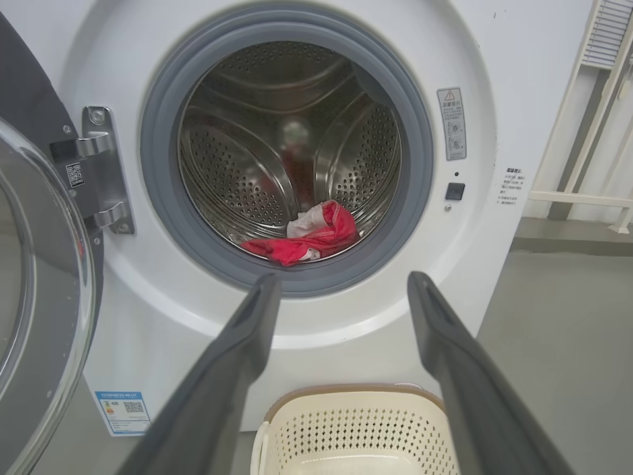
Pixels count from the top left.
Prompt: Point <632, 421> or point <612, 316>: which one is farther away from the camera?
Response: Point <612, 316>.

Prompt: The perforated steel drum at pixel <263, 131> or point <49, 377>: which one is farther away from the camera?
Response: The perforated steel drum at pixel <263, 131>.

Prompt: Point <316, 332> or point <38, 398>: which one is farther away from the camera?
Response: Point <316, 332>.

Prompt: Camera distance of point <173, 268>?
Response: The depth is 46.8 cm.

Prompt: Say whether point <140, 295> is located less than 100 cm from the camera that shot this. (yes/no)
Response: yes

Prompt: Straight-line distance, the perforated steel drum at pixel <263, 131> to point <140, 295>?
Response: Roughly 43.4 cm in a straight line.

